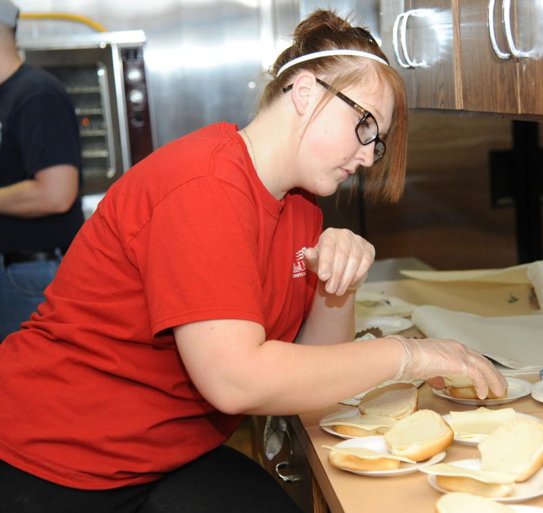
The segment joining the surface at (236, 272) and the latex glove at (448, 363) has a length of 1.1ft.
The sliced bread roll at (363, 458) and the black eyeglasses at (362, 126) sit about 1.6ft from each other.
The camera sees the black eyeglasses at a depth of 5.6ft.
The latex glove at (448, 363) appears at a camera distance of 5.3ft.
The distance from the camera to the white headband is 5.7ft.
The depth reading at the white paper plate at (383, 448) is 5.2ft.
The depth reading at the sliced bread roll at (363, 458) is 4.9ft.
